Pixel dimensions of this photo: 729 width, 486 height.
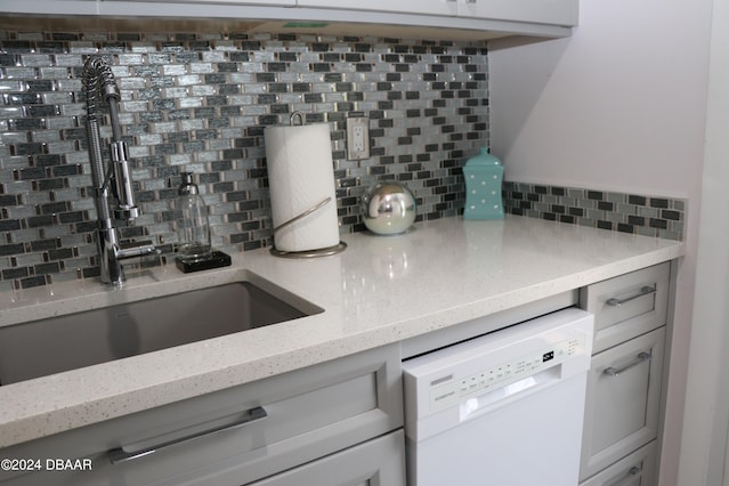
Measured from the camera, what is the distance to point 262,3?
1202mm

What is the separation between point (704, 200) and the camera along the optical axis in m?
1.40

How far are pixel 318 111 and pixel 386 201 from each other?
322mm

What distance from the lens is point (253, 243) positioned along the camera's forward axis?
1584mm

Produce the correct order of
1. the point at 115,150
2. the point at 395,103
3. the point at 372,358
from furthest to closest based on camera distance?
the point at 395,103 → the point at 115,150 → the point at 372,358

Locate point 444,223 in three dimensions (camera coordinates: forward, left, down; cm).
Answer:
(186, -26, -7)

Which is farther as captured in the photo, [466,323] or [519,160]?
[519,160]

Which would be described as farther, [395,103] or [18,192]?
[395,103]

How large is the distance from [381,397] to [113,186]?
746mm

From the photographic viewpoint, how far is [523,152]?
6.13ft

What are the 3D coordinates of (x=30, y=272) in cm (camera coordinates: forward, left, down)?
(130, 77, 7)

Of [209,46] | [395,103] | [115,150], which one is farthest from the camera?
[395,103]

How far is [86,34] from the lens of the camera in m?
1.29

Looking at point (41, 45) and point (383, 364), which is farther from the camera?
point (41, 45)

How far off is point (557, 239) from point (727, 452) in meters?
0.70

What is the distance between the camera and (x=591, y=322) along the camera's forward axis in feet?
4.08

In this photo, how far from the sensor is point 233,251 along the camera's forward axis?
1.56 m

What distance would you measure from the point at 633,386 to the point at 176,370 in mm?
1167

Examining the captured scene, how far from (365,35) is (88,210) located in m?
0.90

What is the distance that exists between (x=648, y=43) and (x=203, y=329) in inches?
52.6

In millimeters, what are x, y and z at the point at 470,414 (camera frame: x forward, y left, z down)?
(1089, -204, 330)

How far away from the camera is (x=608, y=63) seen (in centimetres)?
156

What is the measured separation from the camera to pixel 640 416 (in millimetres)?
1510
